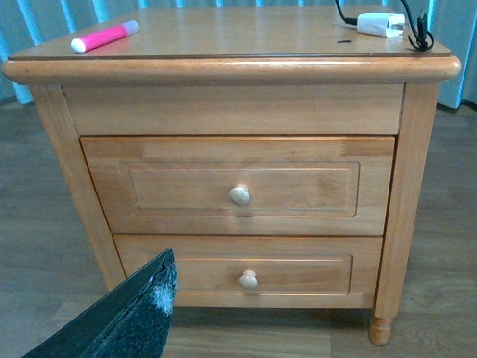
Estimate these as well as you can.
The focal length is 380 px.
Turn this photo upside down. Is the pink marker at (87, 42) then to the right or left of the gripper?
right
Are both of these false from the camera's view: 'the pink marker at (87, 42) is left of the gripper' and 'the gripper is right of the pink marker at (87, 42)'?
no
